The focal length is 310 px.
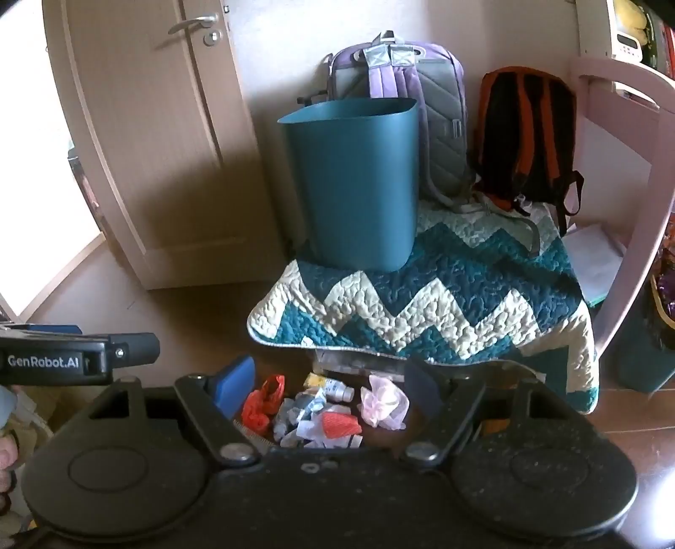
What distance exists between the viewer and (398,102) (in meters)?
0.541

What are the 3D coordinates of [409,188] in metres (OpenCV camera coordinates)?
(0.119, -0.156, 0.489)

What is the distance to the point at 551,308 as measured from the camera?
0.458 meters

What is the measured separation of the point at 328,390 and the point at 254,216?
2.137 ft

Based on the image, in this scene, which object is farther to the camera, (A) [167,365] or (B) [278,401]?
(A) [167,365]

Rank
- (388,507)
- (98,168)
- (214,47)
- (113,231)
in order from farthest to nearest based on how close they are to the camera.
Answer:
(113,231)
(98,168)
(214,47)
(388,507)

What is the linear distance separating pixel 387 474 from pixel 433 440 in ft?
0.048

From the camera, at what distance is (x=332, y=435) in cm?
68.8

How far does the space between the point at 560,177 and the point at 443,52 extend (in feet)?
1.373

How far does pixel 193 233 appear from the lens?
114.3 centimetres

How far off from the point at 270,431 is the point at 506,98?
104.2cm

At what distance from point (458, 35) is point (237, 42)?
0.658m

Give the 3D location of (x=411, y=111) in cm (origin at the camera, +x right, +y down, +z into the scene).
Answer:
(11.3, -26.3, 41.8)

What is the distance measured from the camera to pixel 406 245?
0.566 m

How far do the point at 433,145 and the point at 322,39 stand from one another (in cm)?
45.8

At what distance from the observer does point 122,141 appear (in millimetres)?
863

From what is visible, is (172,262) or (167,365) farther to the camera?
(172,262)

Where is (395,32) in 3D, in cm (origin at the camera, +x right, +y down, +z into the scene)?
(15.7, -66.7, 62.3)

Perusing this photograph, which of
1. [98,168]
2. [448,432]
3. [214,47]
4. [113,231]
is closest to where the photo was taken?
[448,432]

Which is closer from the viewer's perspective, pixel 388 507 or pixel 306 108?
pixel 388 507

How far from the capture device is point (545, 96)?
21.03 inches

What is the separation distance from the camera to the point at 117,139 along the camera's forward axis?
0.855 meters

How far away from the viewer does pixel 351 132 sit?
1.349 ft
